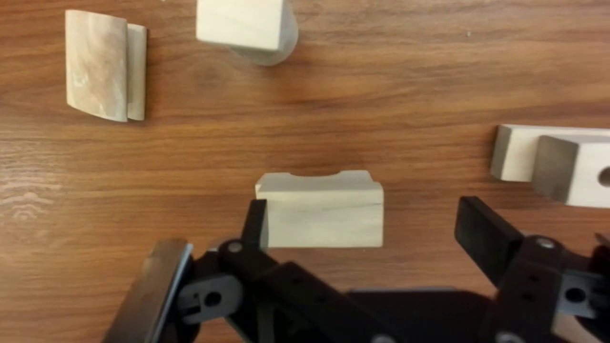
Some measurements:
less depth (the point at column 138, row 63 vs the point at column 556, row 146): The point at column 556, row 146.
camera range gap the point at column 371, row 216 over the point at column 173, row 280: 7.4 cm.
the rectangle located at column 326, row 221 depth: 17.3 cm.
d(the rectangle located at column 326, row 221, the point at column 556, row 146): 11.2 cm.
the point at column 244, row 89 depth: 20.2 cm.
